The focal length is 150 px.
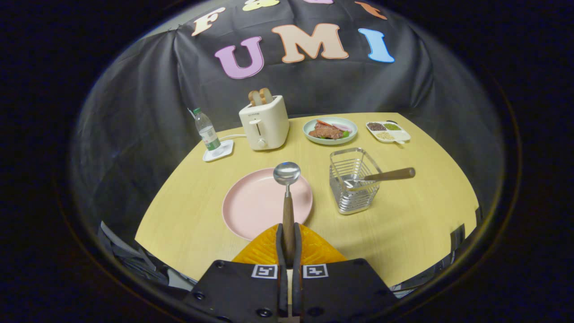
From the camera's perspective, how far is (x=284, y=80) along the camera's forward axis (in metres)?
0.646

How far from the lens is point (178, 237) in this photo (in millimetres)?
254

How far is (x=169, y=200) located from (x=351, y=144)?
2.257ft

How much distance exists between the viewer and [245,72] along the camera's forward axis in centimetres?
61.6

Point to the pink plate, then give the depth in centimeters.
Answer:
(255, 202), 33.0 centimeters

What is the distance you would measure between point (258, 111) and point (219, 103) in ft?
1.828

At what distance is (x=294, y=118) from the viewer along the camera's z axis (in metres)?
0.806

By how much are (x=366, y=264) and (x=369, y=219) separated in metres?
0.225

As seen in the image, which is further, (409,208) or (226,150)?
(226,150)

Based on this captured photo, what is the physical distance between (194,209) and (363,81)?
0.967m

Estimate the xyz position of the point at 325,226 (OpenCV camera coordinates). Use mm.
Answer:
(69, 130, 256)

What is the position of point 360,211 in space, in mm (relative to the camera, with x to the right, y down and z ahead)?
(147, 105, 266)

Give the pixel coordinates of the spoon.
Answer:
(287,189)

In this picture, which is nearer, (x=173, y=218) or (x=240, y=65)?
(x=173, y=218)

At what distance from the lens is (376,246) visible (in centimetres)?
18.9

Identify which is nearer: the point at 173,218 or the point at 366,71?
the point at 173,218

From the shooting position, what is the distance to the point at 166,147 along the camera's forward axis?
2.295 ft

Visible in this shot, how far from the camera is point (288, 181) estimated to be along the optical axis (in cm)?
22.8

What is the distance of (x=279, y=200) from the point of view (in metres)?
0.325
